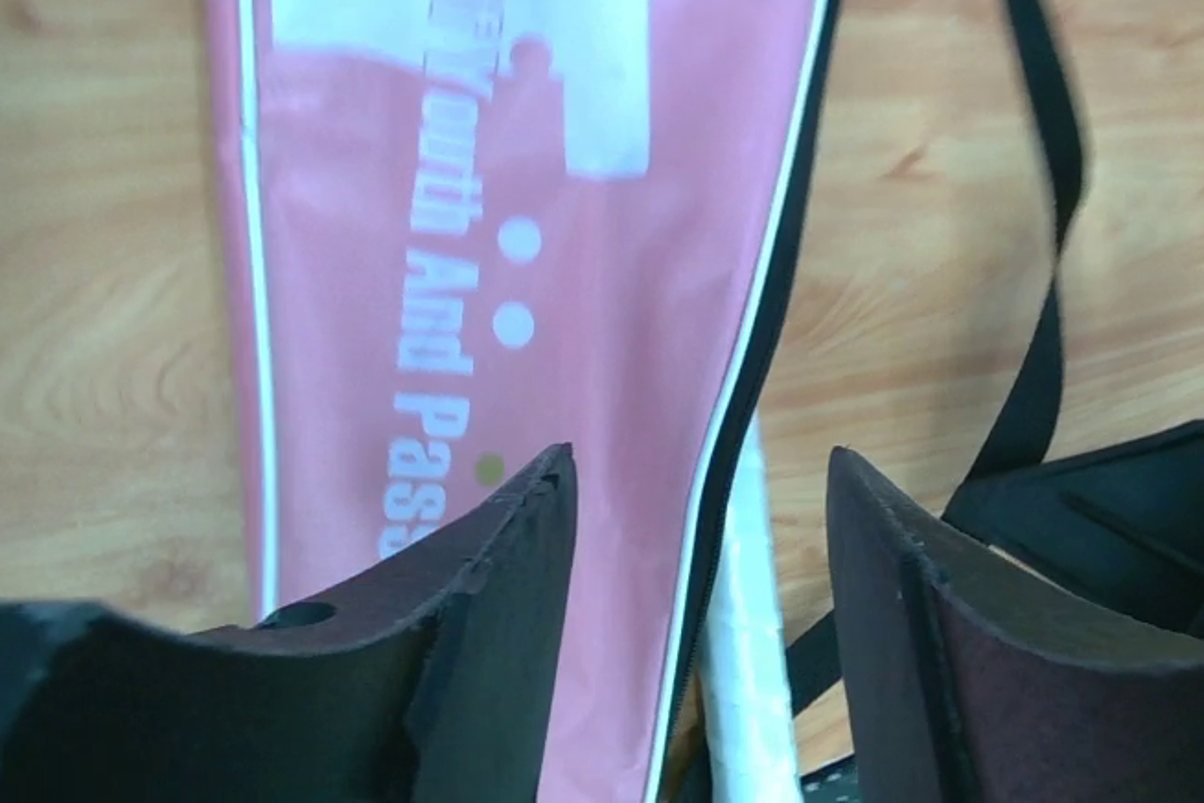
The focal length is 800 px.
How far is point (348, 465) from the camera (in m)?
0.201
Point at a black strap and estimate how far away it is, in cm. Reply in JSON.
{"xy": [1035, 389], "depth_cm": 31.7}
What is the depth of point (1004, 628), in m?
0.071
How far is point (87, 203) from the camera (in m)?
0.192
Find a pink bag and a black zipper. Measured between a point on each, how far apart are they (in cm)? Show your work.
Pink bag: pixel (520, 89), depth ≈ 21.3 cm
Black zipper: pixel (737, 439), depth ≈ 22.8 cm
Difference in the image plane ≈ 11.2 cm
Depth difference = 22.8 - 21.3 = 1.5 cm
Total distance = √(difference in the image plane² + depth difference²) = √(11.2² + 1.5²) = 11.3 cm
